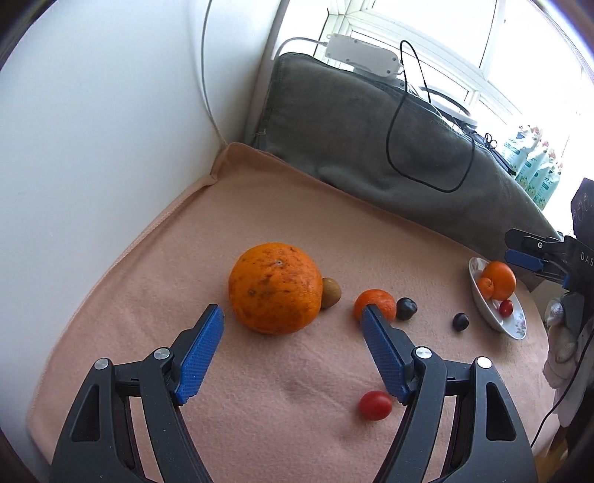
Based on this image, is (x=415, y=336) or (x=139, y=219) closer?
(x=139, y=219)

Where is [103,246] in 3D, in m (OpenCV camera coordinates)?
(-0.152, -0.001, 0.137)

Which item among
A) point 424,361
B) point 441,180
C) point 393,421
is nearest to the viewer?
point 424,361

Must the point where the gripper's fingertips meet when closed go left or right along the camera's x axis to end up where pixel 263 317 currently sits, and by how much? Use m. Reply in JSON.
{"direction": "left", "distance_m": 0.020}

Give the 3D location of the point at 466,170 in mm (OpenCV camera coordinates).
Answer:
(280, -124, 276)

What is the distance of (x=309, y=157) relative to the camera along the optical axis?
0.347m

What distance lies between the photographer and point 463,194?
29.4cm

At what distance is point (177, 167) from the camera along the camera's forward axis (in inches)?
8.26

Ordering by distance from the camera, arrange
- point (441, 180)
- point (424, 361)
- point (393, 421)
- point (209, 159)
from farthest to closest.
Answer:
point (441, 180)
point (209, 159)
point (393, 421)
point (424, 361)

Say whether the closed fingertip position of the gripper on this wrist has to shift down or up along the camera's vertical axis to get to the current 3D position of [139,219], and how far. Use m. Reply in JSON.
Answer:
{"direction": "up", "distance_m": 0.060}

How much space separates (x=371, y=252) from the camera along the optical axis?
11.14 inches

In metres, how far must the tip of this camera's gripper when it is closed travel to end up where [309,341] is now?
0.062

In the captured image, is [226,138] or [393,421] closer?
[393,421]

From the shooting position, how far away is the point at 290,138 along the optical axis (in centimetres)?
33.0

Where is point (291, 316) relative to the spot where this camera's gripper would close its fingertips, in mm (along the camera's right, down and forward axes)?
(-1, 11, 18)

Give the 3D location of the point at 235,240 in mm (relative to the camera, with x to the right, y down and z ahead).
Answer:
(-60, -7, 232)

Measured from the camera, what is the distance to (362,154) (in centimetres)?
31.8

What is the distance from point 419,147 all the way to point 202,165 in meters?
0.307

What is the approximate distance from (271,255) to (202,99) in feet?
0.597

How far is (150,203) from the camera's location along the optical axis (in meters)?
0.188

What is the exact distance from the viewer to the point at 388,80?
25.3 cm

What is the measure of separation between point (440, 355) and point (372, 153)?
288 mm

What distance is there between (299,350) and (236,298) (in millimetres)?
65

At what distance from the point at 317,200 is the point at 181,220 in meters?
0.193

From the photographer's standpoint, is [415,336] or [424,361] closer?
[424,361]

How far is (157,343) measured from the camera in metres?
0.134

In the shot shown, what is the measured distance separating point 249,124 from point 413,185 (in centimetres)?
28.3
